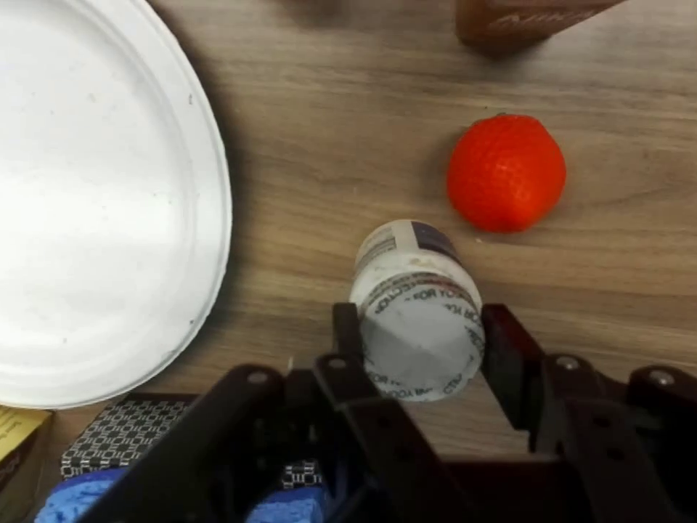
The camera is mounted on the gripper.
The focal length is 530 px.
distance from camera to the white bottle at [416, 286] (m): 0.161
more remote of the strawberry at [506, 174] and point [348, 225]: point [348, 225]
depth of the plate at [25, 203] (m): 0.250
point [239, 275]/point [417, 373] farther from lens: point [239, 275]
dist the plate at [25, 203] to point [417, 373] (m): 0.205
